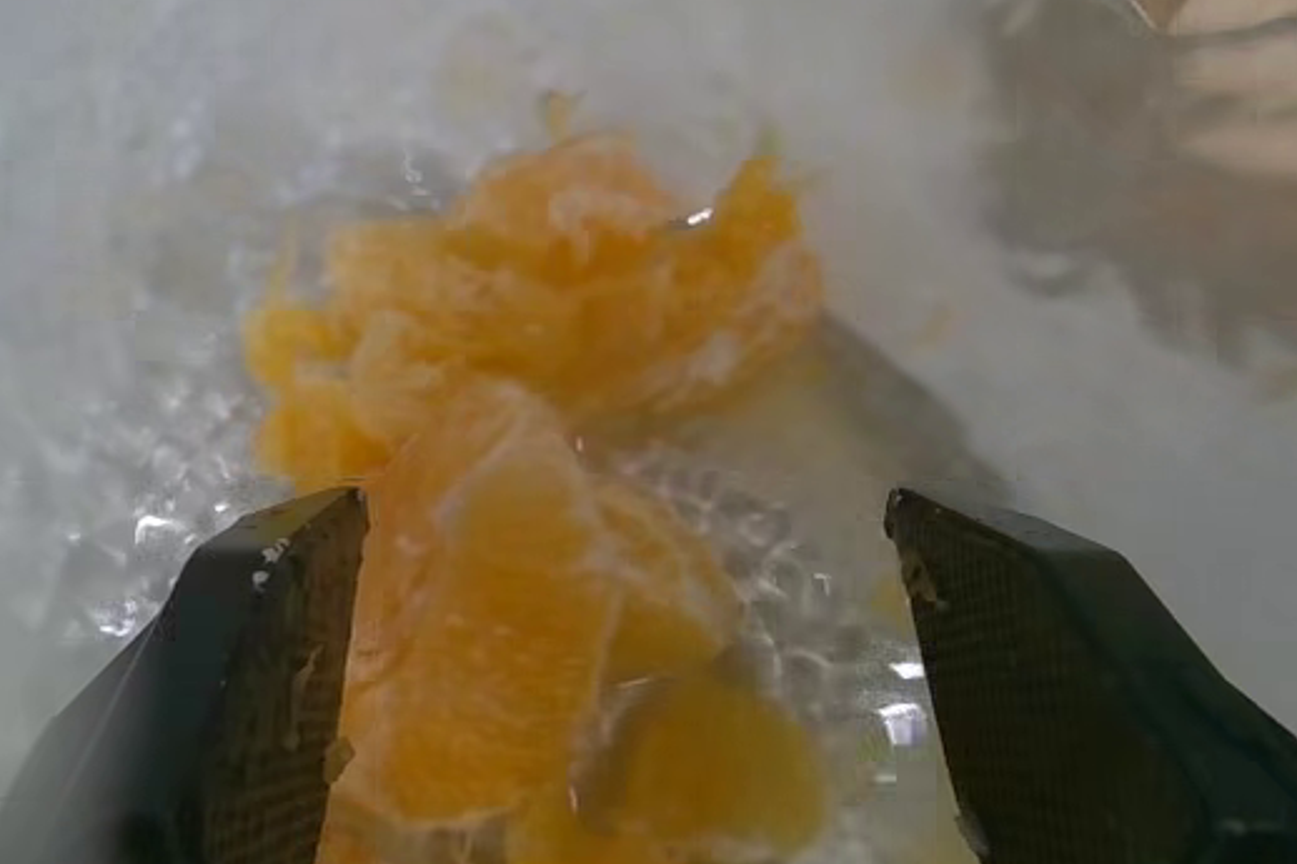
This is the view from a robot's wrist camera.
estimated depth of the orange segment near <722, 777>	106 mm
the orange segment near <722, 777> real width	26 mm
